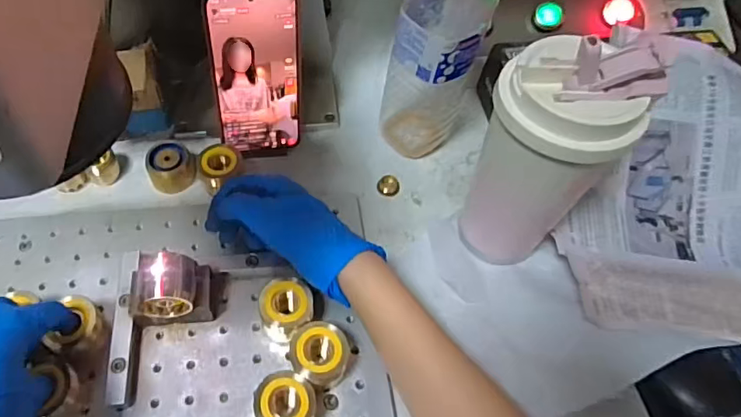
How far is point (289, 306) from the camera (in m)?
0.374
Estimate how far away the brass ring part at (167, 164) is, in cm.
48.4
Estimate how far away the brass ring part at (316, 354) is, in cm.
37.4
